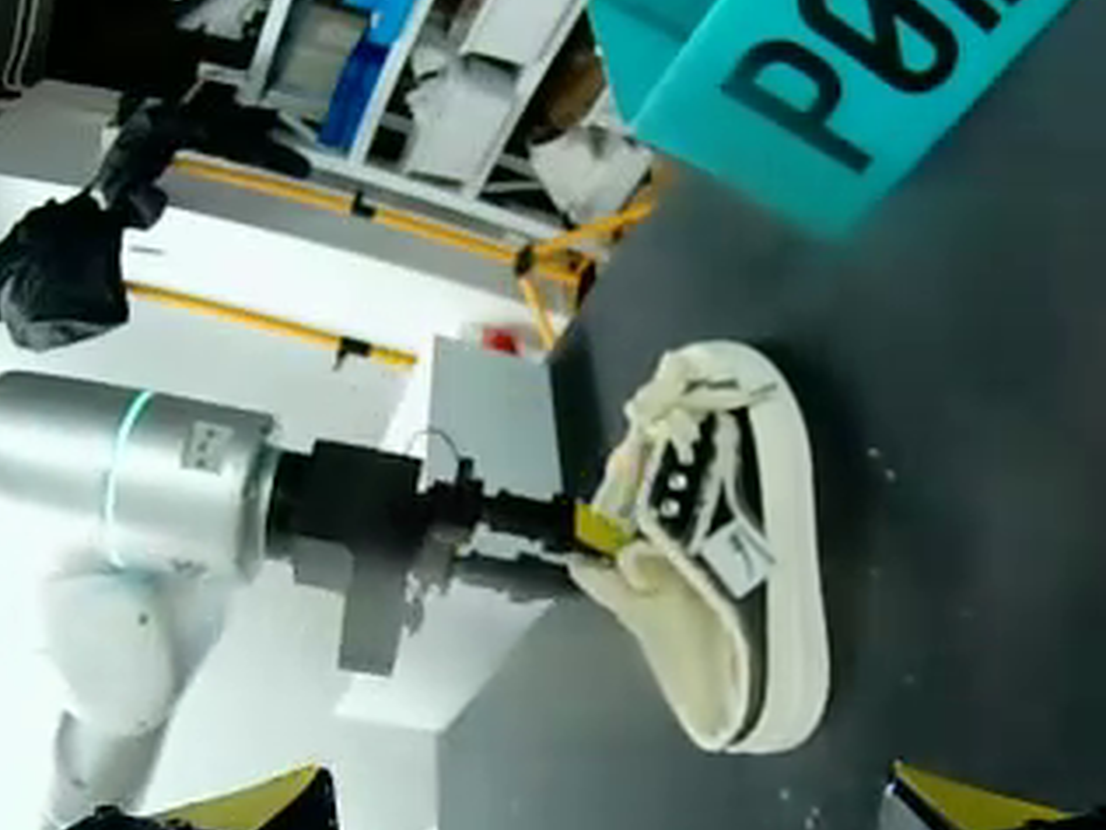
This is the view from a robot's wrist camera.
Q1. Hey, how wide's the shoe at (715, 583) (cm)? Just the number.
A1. 12.7

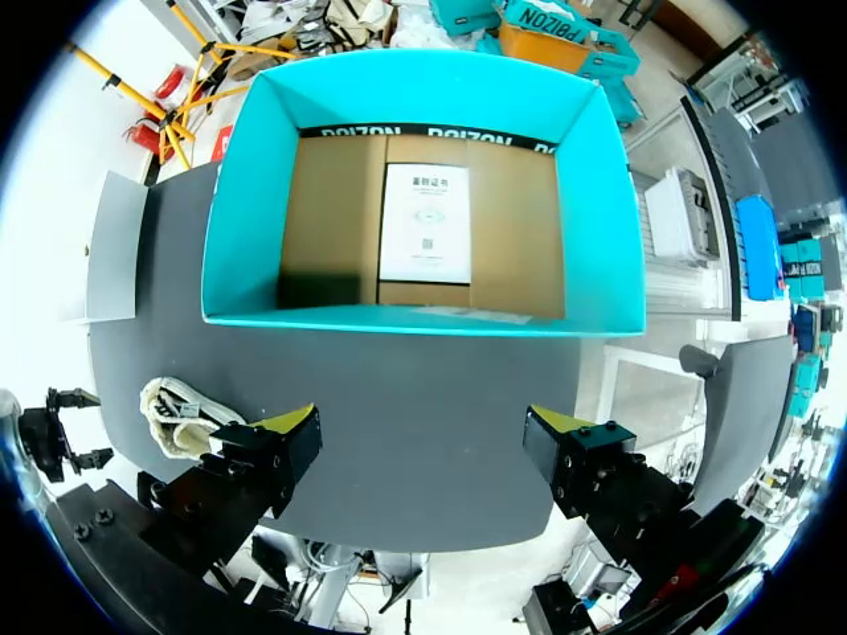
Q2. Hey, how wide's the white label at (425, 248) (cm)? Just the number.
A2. 11.0

